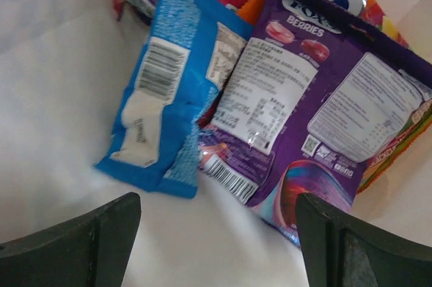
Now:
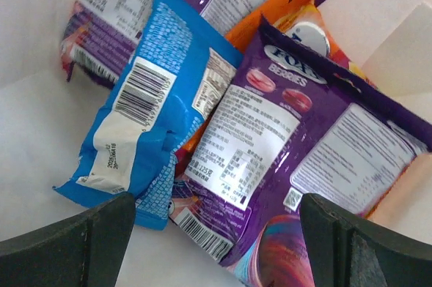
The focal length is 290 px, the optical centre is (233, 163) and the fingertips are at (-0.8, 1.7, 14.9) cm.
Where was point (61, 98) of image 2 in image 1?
[113, 35]
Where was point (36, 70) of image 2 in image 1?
[92, 7]
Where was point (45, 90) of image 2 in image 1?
[99, 26]
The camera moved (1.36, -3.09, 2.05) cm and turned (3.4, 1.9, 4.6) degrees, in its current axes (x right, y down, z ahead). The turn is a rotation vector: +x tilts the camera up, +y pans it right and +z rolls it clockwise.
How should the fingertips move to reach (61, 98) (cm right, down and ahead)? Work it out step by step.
In image 1: (113, 35)
Lens distortion: small
With the camera's turn undone = (113, 35) rotated by (-3.4, -1.9, -4.6) degrees = (95, 64)
Parallax in x = 95 - 61 = 34 px
Pixels from centre = 95 - 233 = -138 px
Depth = (focal length × move right - pixels from centre × move ahead) / parallax = (290 × 1.36 - (-138) × 2.05) / 34 = (394.4 - (-282.9)) / 34 = 677.3 / 34 = 19.9 cm
Right of the camera ≈ -12.0 cm
Down from the camera ≈ -4.6 cm
Offset = (right, down, depth) - fingertips = (-12.0, -4.6, 19.9) - (-0.8, 1.7, 14.9) = (-11.2, -6.3, 5.0) cm
Between the fingers? no
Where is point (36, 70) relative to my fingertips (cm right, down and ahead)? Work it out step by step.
In image 1: (92, 7)
Lens distortion: small
With the camera's turn undone = (92, 7) rotated by (-3.4, -1.9, -4.6) degrees = (73, 38)
Parallax in x = 73 - 36 = 37 px
Pixels from centre = 73 - 233 = -160 px
Depth = (focal length × move right - pixels from centre × move ahead) / parallax = (290 × 1.36 - (-160) × 2.05) / 37 = (394.4 - (-328)) / 37 = 722.4 / 37 = 19.5 cm
Right of the camera ≈ -13.5 cm
Down from the camera ≈ -6.4 cm
Offset = (right, down, depth) - fingertips = (-13.5, -6.4, 19.5) - (-0.8, 1.7, 14.9) = (-12.7, -8.1, 4.6) cm
Between the fingers? no
